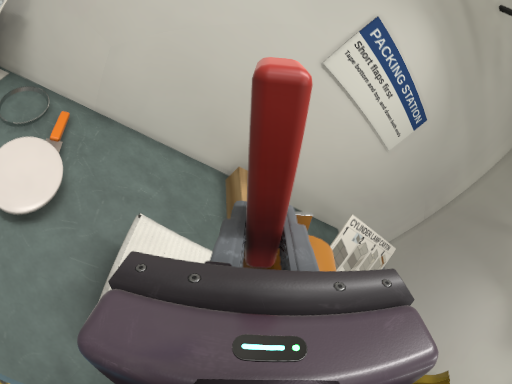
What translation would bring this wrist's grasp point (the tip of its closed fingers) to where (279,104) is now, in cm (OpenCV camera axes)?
(0.3, -4.7, -9.3)

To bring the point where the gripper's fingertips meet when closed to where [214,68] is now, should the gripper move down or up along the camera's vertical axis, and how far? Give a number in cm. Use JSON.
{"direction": "up", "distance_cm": 29.8}

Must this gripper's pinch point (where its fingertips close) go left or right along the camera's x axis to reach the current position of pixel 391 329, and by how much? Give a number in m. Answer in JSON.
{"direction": "right", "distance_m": 0.036}

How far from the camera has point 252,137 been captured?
0.08m

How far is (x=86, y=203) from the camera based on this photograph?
32.6cm

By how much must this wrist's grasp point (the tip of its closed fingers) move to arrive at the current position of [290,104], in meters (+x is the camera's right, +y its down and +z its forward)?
(0.006, -0.047, -0.093)

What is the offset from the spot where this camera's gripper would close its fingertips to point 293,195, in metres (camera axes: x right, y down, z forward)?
(0.139, -0.003, 0.658)

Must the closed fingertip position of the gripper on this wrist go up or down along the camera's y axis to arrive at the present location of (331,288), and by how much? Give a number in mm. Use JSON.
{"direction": "down", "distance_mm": 16}

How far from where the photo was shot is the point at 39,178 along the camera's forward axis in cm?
23.6

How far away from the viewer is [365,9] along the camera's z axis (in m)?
0.32

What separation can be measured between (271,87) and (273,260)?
0.11 m

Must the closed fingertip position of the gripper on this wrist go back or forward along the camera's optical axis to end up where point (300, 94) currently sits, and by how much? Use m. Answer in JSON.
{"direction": "back", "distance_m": 0.096}

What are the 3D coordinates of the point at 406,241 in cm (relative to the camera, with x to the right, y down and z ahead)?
(112.4, 37.0, 130.4)

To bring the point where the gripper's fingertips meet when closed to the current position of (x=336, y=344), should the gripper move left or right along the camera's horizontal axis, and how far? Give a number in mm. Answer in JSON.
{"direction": "right", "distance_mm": 16}

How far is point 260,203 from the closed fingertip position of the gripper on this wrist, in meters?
0.06

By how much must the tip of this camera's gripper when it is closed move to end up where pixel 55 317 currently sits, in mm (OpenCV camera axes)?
(-310, 174, 20)

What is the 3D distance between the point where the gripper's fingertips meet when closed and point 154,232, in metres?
0.19

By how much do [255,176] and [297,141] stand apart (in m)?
0.02

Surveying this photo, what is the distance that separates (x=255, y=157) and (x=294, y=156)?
0.02 m

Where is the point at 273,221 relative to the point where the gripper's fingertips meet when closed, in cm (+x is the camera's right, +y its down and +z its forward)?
(0.4, -0.1, -5.1)
